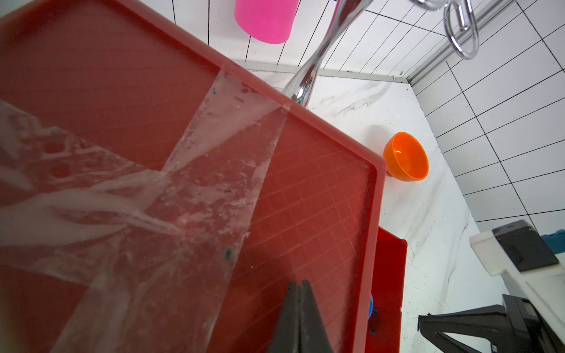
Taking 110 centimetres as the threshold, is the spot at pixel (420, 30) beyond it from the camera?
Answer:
No.
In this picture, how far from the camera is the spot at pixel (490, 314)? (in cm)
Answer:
19.4 centimetres.
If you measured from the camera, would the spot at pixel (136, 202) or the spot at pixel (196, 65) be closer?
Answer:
The spot at pixel (136, 202).
